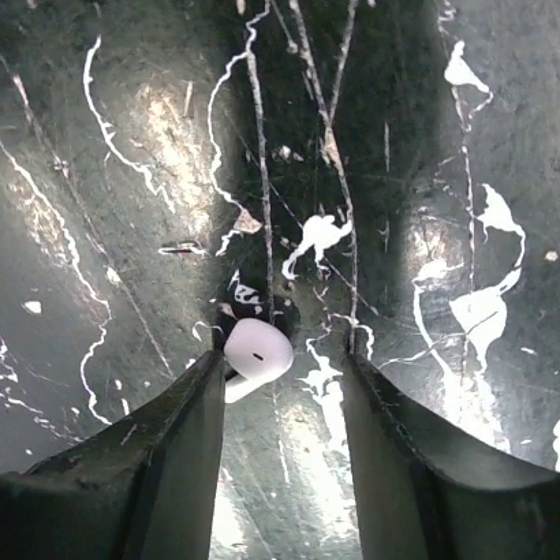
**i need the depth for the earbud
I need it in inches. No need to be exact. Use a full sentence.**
From the lens, the earbud is about 6 inches away.

